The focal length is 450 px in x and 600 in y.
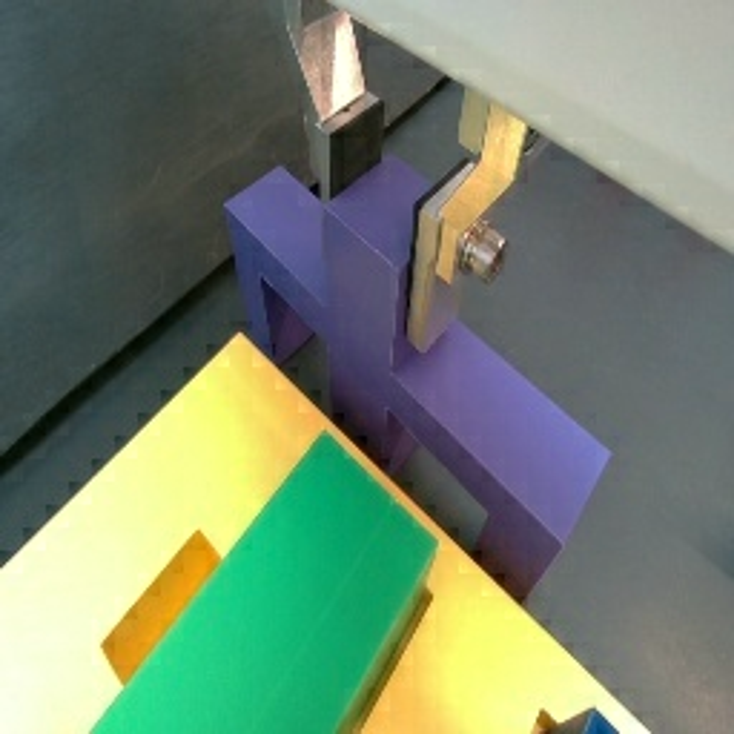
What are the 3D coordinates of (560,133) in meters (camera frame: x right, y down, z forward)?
(0.030, -0.026, 0.066)

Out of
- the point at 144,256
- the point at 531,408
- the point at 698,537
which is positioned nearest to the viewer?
the point at 531,408

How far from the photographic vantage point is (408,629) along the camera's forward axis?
0.128m

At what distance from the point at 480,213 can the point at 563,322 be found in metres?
0.158

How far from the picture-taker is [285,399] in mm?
156

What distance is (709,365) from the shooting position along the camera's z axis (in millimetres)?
236

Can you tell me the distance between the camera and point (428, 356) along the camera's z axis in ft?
0.517

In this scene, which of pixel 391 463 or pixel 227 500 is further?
pixel 391 463

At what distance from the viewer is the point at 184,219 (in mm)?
242

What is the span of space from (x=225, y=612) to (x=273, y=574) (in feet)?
0.038

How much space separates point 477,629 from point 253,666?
62 mm

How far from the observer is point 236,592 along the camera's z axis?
98mm

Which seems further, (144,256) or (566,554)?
(144,256)

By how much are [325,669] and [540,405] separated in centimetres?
9.5

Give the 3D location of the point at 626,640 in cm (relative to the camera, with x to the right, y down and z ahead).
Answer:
(10.3, 7.8, 17.1)

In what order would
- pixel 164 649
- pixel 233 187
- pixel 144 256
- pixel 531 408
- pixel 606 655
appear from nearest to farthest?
pixel 164 649 → pixel 531 408 → pixel 606 655 → pixel 144 256 → pixel 233 187

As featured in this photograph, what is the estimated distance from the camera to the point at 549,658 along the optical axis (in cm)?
11.8

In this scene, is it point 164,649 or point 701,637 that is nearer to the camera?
point 164,649

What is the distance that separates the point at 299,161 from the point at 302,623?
234mm

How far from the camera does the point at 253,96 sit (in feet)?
0.870

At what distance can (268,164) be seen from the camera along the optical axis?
10.62 inches

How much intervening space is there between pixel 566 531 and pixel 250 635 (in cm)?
8.9

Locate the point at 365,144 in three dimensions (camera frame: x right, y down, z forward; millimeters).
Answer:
(2, -54, 143)
